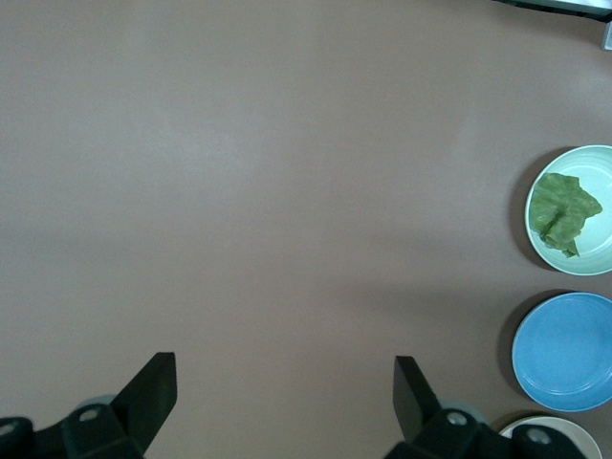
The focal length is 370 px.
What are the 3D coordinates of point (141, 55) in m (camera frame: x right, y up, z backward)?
(-0.251, 0.266, -0.550)

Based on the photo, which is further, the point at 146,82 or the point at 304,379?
the point at 304,379

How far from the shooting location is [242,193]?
1.884 feet

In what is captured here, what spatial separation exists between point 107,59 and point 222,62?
0.17 meters

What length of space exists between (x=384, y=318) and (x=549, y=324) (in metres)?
0.27

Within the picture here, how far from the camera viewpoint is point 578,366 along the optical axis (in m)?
0.60

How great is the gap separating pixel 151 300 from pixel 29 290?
0.20 m

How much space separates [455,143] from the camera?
22.37 inches

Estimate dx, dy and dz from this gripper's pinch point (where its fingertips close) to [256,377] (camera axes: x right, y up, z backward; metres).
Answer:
(-0.075, -0.173, -0.442)

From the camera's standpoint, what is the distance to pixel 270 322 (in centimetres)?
59.7

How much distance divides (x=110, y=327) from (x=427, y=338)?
515mm

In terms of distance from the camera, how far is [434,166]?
22.51 inches

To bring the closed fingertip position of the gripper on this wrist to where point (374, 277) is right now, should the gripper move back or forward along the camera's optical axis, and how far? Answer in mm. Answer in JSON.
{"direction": "forward", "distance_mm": 426}

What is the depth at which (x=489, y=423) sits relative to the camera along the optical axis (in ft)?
2.03

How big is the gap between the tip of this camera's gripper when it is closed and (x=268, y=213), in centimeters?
42.7

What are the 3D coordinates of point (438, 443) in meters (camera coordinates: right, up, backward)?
(0.033, -0.053, -0.092)

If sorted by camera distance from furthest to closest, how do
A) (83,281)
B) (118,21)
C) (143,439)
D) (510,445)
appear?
(83,281) > (118,21) > (143,439) > (510,445)

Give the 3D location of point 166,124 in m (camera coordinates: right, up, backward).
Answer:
(-0.216, 0.166, -0.561)

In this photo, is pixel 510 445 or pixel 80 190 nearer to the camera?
pixel 510 445

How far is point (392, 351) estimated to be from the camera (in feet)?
1.98

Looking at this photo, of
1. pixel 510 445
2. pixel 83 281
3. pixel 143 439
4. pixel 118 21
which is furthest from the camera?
pixel 83 281

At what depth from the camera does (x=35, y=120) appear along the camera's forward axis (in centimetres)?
55.8

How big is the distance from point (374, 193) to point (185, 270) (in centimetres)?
32.0

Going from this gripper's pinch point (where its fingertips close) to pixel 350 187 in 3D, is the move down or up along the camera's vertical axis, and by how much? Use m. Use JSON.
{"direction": "up", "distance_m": 0.133}

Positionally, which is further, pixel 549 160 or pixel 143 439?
pixel 549 160

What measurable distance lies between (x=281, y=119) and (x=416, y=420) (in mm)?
508

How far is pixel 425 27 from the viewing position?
21.60 inches
